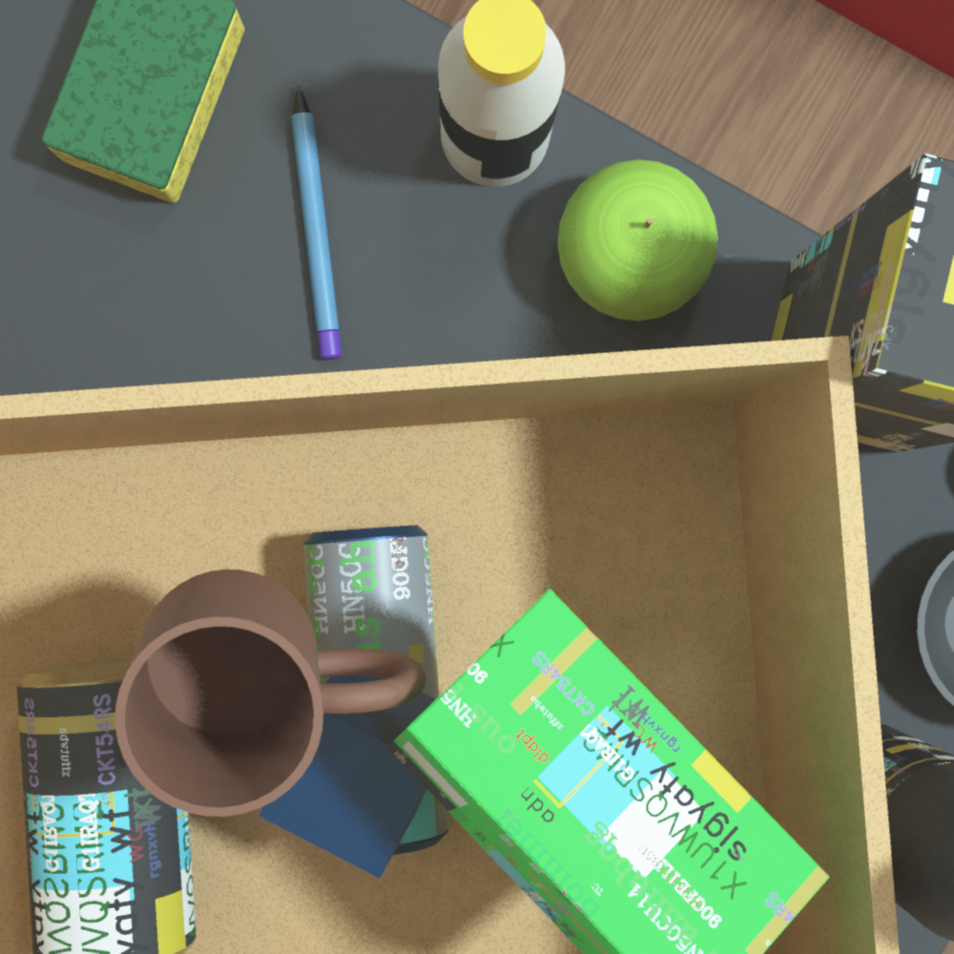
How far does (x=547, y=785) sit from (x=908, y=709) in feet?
0.828

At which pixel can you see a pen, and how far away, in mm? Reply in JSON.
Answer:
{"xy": [315, 229], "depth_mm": 649}

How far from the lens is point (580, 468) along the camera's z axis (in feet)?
2.144

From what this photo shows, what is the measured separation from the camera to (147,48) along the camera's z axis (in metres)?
0.627

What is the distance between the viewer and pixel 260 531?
65.0cm

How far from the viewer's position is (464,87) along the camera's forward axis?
1.820ft

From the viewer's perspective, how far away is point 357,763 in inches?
21.24

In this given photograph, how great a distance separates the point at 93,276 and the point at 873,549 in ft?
1.218

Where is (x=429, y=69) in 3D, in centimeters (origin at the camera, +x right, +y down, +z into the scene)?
(-2.1, -18.5, 66.2)

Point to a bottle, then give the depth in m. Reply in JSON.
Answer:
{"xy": [499, 91], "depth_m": 0.547}

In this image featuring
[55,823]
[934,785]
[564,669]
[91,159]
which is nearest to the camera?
[564,669]

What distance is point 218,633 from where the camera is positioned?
21.31 inches

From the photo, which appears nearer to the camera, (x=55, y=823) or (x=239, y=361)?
(x=55, y=823)

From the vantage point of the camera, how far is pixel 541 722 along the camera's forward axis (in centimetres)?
47.4

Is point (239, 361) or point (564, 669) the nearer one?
point (564, 669)

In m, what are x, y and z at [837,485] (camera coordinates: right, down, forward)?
(0.120, 0.003, 0.488)

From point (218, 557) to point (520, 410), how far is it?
0.500 feet

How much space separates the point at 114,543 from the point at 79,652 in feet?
0.165

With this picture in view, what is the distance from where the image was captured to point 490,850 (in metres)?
0.517
